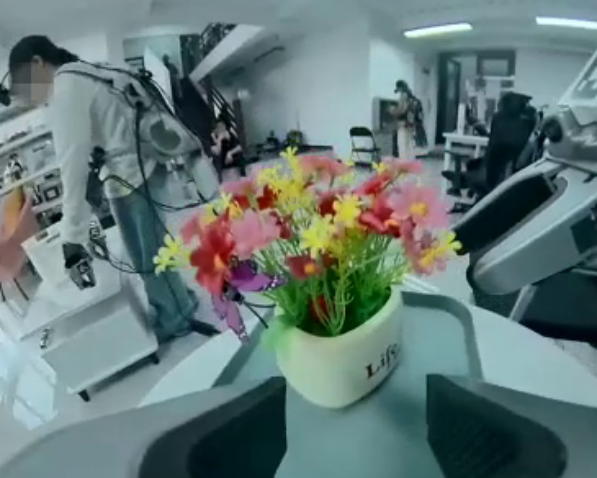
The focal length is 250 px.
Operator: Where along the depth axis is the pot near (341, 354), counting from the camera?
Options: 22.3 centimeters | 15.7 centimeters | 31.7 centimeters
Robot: 15.7 centimeters
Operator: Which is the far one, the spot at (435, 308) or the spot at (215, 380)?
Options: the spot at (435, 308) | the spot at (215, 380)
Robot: the spot at (435, 308)
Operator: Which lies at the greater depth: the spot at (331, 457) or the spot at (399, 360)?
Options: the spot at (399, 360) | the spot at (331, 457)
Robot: the spot at (399, 360)
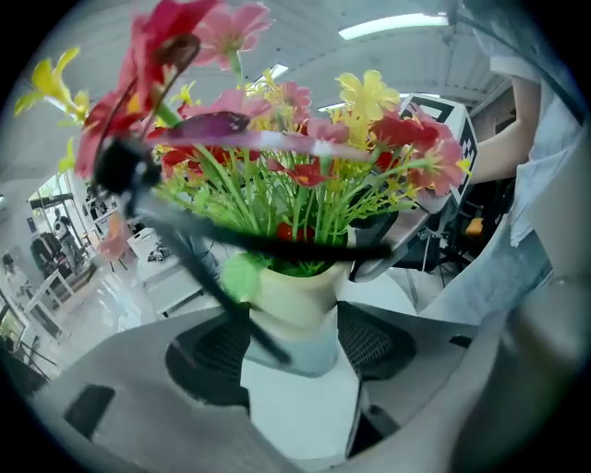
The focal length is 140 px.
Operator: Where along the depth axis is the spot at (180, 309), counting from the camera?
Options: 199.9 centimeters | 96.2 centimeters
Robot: 96.2 centimeters
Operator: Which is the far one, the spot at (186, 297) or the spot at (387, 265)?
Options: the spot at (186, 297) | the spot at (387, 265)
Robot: the spot at (186, 297)
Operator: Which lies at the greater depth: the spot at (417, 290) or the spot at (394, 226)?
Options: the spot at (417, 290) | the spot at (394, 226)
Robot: the spot at (417, 290)
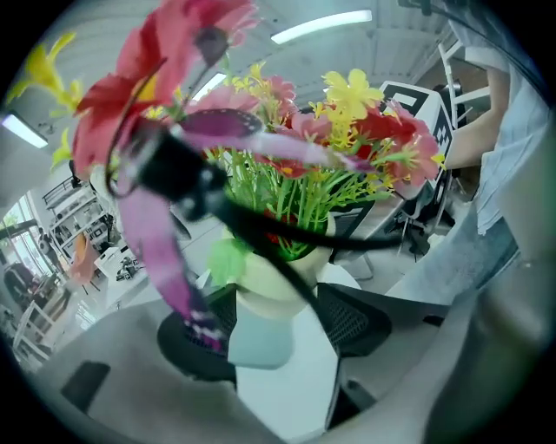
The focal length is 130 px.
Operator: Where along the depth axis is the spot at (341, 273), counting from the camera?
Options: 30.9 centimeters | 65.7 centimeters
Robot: 30.9 centimeters
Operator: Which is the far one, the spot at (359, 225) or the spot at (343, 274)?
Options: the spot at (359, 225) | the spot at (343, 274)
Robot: the spot at (343, 274)
